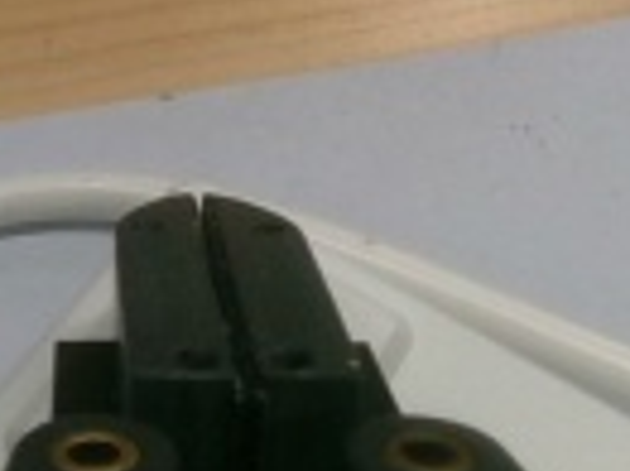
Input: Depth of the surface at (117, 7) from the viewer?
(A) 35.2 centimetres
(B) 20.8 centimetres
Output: (B)
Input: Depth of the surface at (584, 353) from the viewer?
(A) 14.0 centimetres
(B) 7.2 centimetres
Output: (A)
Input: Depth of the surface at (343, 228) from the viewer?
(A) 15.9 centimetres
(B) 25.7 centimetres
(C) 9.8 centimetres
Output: (A)
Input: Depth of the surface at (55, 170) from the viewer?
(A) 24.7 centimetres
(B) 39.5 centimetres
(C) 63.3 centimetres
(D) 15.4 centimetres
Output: (D)
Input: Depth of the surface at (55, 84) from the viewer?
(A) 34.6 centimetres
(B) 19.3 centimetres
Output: (B)
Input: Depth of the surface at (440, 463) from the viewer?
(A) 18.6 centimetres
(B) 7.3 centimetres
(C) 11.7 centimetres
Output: (B)
